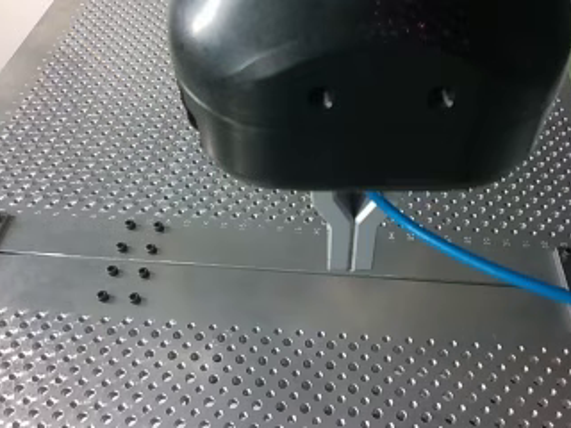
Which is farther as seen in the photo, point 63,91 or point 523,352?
point 63,91

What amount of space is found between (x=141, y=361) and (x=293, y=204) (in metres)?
0.23

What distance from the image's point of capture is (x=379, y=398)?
45.0 cm

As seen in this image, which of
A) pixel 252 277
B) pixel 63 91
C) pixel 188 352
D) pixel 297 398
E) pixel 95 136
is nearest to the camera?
pixel 297 398

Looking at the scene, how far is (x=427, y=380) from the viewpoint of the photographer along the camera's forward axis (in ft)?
1.51

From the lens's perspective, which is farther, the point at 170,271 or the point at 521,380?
the point at 170,271

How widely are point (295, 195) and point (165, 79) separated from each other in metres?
0.28

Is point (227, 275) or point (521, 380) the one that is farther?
point (227, 275)

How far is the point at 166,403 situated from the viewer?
17.75 inches

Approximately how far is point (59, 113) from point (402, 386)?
0.54 m

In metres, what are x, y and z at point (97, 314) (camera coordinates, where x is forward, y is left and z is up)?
(0.511, 0.174, -0.094)

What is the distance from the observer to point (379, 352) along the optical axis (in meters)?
0.48

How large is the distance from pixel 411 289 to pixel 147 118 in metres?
0.40

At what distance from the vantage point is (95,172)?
2.099 feet

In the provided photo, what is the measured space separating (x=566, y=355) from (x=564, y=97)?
0.41 m

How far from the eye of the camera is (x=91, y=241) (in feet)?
1.87

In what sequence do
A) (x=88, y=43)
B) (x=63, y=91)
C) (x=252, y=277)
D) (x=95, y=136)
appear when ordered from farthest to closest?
(x=88, y=43)
(x=63, y=91)
(x=95, y=136)
(x=252, y=277)

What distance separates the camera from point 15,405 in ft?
1.49

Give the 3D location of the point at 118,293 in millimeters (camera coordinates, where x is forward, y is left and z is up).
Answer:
(527, 159, -76)

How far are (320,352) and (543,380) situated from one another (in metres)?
0.20

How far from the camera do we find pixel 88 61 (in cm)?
79.3

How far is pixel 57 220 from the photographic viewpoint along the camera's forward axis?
0.59 metres

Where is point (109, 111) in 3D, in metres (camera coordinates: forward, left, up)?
(0.717, 0.226, 0.132)
